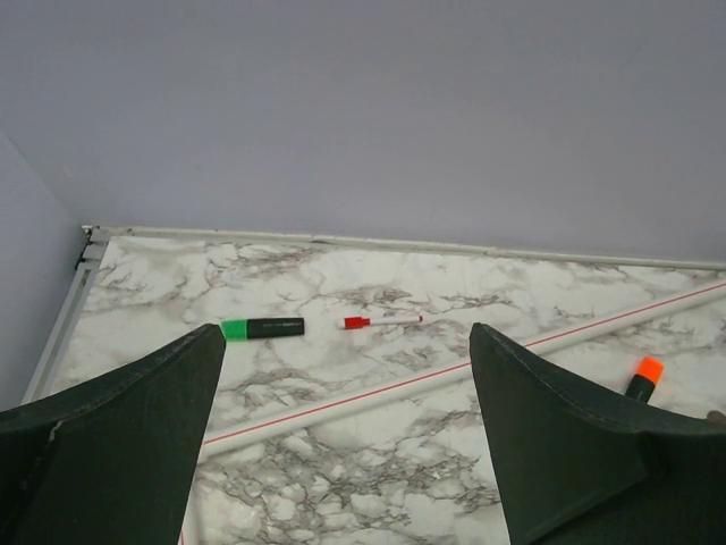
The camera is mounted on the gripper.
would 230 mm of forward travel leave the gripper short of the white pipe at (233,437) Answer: no
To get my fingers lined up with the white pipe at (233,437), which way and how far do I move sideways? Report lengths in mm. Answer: left: 143
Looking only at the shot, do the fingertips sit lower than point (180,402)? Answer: no
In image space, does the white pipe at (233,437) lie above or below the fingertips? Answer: below
